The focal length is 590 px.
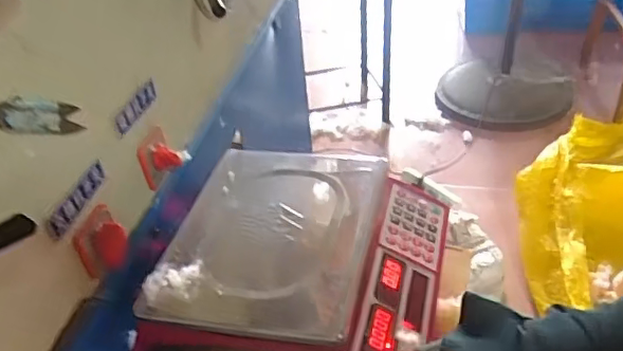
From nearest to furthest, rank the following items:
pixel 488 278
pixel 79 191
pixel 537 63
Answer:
pixel 79 191 < pixel 488 278 < pixel 537 63

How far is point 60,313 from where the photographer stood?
57.2cm

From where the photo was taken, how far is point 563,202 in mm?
1307

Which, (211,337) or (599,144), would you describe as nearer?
(211,337)

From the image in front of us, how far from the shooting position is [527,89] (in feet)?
6.03

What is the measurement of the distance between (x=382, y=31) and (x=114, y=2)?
1117 millimetres

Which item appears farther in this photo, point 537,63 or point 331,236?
point 537,63

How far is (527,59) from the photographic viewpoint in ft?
6.18

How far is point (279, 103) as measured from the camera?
1.72 metres

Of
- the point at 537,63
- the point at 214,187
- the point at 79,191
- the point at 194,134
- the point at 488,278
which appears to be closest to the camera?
the point at 79,191

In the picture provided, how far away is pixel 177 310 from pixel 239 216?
138 mm

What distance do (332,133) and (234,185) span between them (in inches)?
41.72

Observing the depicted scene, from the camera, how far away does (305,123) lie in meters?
1.80

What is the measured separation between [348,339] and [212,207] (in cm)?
24.6

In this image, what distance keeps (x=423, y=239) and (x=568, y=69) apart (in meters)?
1.49

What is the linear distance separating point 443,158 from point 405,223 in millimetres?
950

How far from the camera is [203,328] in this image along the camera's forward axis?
0.59m

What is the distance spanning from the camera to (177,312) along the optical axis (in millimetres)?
621

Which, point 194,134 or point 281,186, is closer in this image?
point 281,186

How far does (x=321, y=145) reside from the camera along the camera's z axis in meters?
1.79

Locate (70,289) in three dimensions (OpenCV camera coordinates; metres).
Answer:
(-0.235, 0.112, 0.583)

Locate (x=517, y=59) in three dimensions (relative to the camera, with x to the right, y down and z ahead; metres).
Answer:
(0.651, -0.364, 1.870)

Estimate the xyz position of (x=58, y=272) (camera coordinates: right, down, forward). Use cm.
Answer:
(-24.3, 9.4, 57.6)
